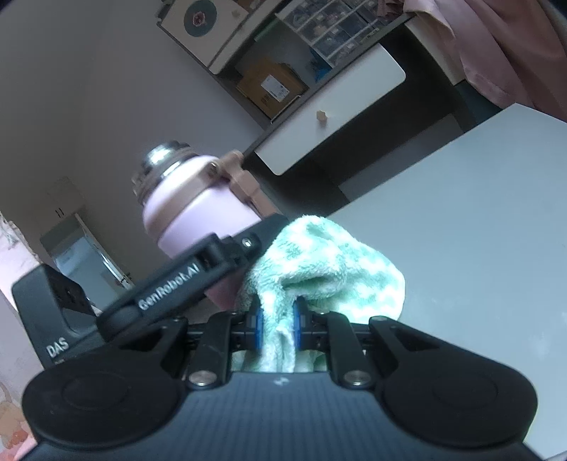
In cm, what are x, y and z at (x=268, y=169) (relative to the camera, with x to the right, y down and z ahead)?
(-3.6, -29.0, 108.7)

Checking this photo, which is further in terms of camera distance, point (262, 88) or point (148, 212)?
point (262, 88)

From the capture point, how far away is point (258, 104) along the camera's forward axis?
122.6 centimetres

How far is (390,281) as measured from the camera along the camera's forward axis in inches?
5.67

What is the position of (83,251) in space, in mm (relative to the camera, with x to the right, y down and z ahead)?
(-3162, 227, 3444)

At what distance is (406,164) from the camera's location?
4.009 feet

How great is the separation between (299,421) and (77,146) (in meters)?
3.603

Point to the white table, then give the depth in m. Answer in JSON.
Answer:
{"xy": [460, 212], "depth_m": 0.191}

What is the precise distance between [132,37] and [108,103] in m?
0.737

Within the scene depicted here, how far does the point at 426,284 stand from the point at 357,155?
1.285 m

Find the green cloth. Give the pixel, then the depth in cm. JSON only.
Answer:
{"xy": [326, 269], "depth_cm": 12.0}

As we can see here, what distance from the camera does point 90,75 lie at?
169.6cm

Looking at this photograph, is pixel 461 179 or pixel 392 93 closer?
pixel 461 179

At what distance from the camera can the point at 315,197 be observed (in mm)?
1269

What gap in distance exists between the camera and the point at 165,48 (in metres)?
1.346

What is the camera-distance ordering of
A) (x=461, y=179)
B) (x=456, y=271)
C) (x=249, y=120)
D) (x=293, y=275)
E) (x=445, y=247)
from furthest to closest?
(x=249, y=120)
(x=461, y=179)
(x=445, y=247)
(x=456, y=271)
(x=293, y=275)

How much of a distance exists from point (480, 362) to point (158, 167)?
202 millimetres

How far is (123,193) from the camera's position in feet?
8.237

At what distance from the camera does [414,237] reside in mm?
224
